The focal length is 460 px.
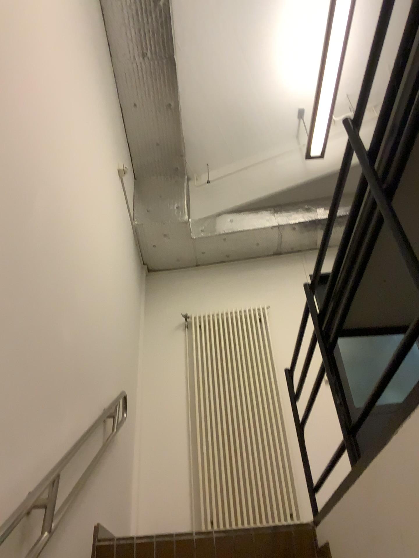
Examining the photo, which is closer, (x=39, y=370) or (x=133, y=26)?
(x=39, y=370)

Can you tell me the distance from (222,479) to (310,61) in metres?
3.85

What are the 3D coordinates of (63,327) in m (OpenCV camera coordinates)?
(-0.68, 0.25, 2.15)

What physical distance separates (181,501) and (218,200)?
9.51 ft

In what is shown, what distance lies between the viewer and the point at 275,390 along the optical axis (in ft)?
13.2

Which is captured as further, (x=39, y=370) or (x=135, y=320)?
(x=135, y=320)

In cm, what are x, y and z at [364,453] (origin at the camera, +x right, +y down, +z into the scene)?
(59, 69, 176)

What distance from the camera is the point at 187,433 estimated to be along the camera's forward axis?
396cm

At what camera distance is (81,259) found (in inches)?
99.6

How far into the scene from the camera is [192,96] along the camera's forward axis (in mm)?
4598

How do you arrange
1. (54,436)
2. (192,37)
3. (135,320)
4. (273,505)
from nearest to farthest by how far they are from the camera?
(54,436)
(273,505)
(192,37)
(135,320)

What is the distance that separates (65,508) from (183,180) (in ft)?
11.6

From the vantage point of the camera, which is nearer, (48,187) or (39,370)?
(39,370)

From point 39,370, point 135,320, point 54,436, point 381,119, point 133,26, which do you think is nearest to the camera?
point 381,119

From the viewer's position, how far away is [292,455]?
3658 millimetres

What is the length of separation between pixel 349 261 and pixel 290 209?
298 cm

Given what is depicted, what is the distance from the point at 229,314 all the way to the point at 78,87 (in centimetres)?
259

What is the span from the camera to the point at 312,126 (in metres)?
4.10

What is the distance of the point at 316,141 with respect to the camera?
418 cm

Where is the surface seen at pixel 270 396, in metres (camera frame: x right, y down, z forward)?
(0.54, 1.07, 3.98)

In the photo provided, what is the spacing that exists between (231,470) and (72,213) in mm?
2440

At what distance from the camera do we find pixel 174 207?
468cm

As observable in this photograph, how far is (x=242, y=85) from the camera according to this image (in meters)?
4.55
